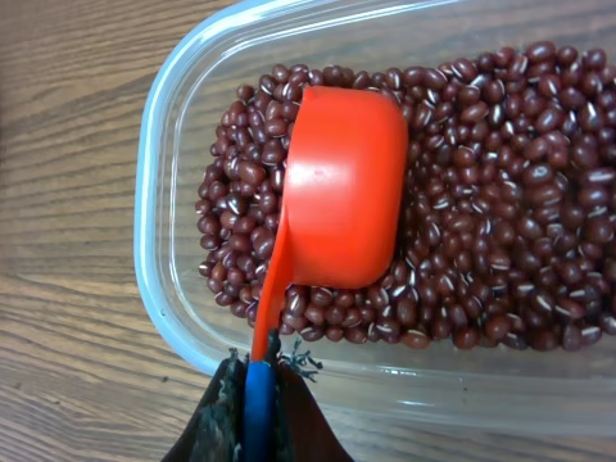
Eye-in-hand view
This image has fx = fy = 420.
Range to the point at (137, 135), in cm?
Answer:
~22.3 cm.
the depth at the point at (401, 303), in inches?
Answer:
~5.2 in.
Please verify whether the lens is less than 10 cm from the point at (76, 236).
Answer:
No.
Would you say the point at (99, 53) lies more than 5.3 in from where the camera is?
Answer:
Yes.
